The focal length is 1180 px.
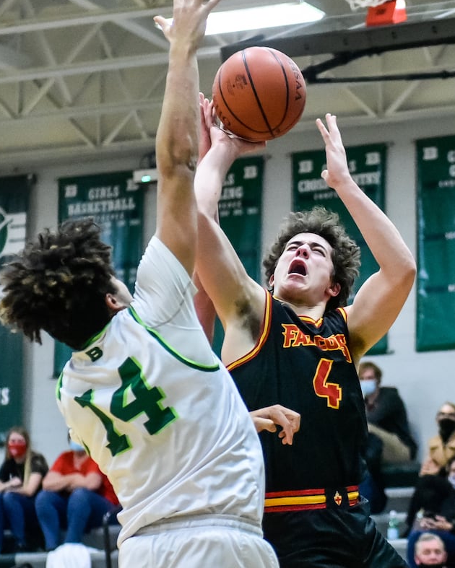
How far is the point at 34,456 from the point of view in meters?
13.1

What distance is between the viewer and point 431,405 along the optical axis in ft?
44.1

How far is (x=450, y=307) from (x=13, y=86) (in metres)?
6.30

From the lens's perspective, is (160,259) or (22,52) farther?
(22,52)

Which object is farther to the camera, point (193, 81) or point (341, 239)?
point (341, 239)

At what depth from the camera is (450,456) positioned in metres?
11.4

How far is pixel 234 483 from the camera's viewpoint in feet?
11.1

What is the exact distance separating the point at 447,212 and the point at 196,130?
10482mm

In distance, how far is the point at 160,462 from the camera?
3.40 metres

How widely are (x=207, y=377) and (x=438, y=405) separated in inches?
408

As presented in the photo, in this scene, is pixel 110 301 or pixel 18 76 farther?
pixel 18 76

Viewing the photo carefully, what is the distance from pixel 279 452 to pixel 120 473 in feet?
2.82

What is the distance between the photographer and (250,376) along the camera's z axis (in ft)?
14.1

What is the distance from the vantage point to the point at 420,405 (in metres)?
13.5

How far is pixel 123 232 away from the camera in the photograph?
1530cm

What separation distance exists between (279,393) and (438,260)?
31.5 feet

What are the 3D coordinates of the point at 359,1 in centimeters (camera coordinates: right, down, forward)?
(92, -196, 819)

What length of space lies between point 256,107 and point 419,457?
9339 millimetres

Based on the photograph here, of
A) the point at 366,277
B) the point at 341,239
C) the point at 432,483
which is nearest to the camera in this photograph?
the point at 341,239

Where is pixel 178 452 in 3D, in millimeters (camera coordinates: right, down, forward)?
(-139, 483, 3374)

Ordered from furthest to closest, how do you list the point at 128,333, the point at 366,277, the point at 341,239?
1. the point at 366,277
2. the point at 341,239
3. the point at 128,333

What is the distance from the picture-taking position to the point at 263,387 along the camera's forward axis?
4271 millimetres

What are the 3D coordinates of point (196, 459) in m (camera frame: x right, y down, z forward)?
(-0.09, 0.50, 3.37)
